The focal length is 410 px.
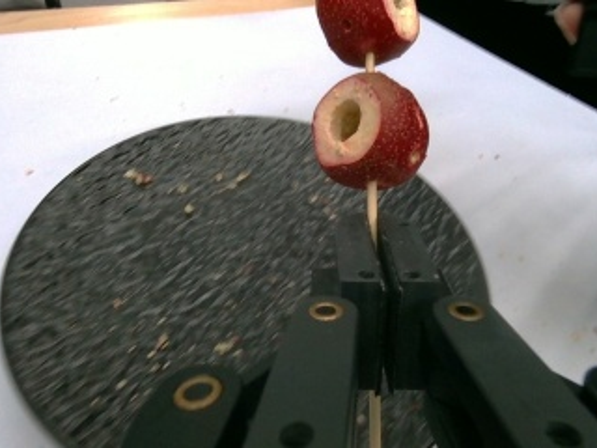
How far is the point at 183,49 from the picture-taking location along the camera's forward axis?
0.358m

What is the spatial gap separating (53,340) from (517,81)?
464 mm

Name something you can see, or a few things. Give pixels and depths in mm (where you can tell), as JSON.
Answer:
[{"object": "skewer", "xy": [370, 198]}, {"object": "plate", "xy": [122, 280], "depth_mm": 178}]

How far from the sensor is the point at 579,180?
302 millimetres

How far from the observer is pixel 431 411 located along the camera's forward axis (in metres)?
0.074

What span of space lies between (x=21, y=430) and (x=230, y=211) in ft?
0.396

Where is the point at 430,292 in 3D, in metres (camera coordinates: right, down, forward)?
(0.025, 0.013, 0.075)

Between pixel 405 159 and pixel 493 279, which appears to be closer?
pixel 405 159

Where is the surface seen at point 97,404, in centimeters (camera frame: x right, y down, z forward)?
(-6.5, 5.9, 13.7)

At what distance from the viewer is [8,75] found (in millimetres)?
294

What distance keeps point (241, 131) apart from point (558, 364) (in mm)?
215

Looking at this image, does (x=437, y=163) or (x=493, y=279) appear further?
(x=437, y=163)

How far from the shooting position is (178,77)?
324 millimetres

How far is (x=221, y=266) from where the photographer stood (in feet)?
0.635

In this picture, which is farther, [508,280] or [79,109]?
[79,109]

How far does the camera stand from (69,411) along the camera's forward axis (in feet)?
0.435

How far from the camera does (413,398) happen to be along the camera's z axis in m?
0.145

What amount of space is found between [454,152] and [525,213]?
2.86 inches
